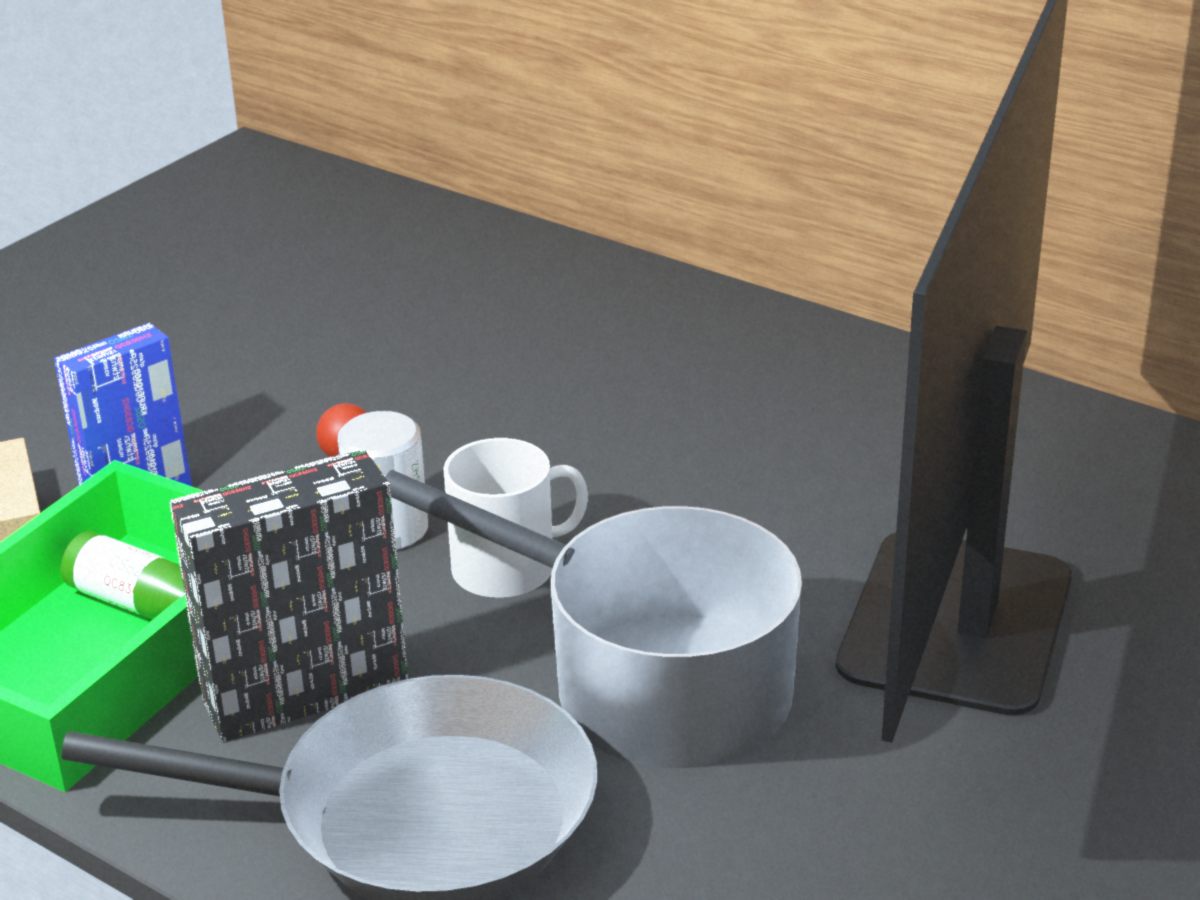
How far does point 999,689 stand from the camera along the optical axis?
168.5cm

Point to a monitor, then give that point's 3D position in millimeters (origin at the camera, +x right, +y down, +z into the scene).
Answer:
(970, 439), at (291, -8, 1622)

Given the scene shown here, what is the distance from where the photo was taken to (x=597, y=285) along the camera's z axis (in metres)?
2.293

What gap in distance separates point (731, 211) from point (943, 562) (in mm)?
766

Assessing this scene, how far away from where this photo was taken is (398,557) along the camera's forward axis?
1.872 metres

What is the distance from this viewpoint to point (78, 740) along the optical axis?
61.43 inches

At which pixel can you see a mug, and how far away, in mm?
(522,508), 1774 mm

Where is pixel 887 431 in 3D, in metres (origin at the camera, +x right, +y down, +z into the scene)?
(0.283, -0.018, 2.031)

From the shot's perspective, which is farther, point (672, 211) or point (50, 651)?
point (672, 211)

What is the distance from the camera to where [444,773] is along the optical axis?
1.623 m

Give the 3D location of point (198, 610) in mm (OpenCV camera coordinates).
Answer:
(-313, 125, 1604)

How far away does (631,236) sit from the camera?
236.4cm

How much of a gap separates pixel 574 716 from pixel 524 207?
0.932 meters

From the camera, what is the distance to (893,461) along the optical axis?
198.6cm

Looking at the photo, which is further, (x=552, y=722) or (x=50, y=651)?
(x=50, y=651)

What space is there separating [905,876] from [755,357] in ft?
2.482

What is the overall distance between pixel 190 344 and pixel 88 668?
548mm

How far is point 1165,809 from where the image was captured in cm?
157.8

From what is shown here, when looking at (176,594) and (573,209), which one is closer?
(176,594)
